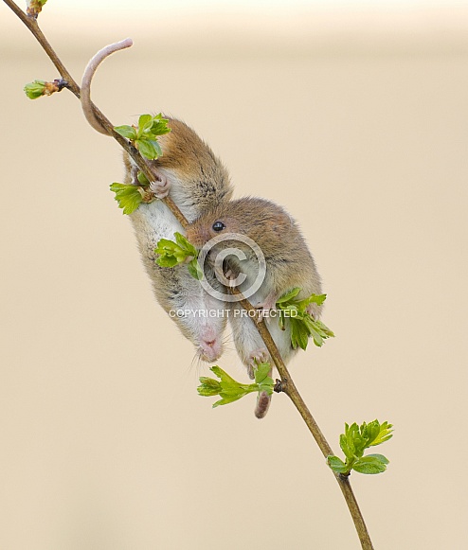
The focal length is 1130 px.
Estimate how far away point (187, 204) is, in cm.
27.7
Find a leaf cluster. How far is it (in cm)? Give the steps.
Pixel: (235, 386)
Endpoints: (198, 390), (272, 380)
Span in pixels = sqrt((272 - 198)^2 + (390 - 380)^2) = 75 px
Real span: about 1.6 cm
Distance from the camera = focal length * real span / span in pixels = 1130 * 1.6 / 75 = 24.1 cm
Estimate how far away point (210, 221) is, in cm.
26.8
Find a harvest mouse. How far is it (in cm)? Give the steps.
Pixel: (157, 221)
Endpoints: (129, 39), (211, 360)
Span in pixels = sqrt((211 - 129)^2 + (360 - 39)^2) = 331 px
Real span: about 7.9 cm
Distance from the camera = focal length * real span / span in pixels = 1130 * 7.9 / 331 = 27.0 cm
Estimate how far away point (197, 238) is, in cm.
26.0
